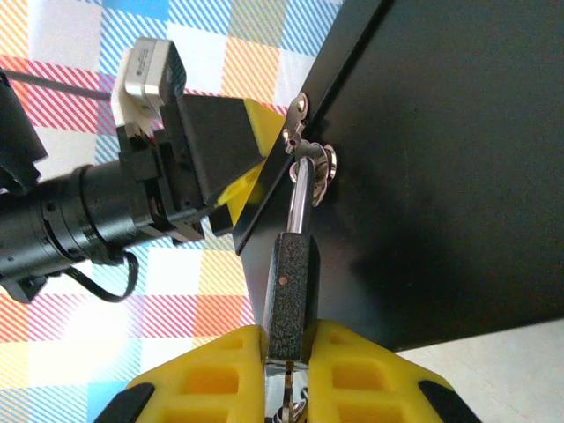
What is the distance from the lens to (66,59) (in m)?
0.477

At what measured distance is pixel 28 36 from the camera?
0.459 metres

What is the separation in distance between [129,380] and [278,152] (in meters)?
0.609

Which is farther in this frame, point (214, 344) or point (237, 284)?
point (237, 284)

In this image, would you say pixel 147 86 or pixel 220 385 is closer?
pixel 220 385

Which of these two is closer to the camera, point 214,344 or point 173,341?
point 214,344

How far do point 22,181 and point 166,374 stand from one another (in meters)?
0.182

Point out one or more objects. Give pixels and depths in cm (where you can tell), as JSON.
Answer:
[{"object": "box", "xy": [441, 176]}, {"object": "padlock", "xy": [291, 282], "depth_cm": 8.1}]

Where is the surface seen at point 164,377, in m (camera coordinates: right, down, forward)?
(-0.021, 0.031, 0.065)

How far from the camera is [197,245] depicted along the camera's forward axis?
0.603 metres

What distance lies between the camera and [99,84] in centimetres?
49.7

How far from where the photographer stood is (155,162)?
0.179m

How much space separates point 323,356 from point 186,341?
2.084 feet

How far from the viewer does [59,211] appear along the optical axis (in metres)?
0.195

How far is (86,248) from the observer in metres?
0.204

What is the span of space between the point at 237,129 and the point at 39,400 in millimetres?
652

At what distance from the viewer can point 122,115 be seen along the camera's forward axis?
203 millimetres

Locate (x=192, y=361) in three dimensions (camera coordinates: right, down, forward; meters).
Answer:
(-0.018, 0.031, 0.071)
